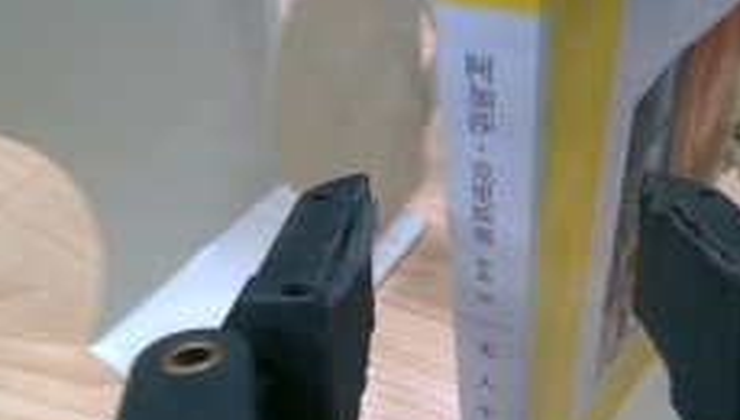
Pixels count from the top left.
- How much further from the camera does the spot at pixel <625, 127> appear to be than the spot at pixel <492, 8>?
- 51 mm
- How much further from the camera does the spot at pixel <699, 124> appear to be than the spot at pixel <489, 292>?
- 71 mm
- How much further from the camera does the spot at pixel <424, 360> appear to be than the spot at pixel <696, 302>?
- 207 mm
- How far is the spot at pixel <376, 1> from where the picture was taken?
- 257 mm
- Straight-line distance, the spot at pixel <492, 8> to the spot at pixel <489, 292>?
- 50 mm
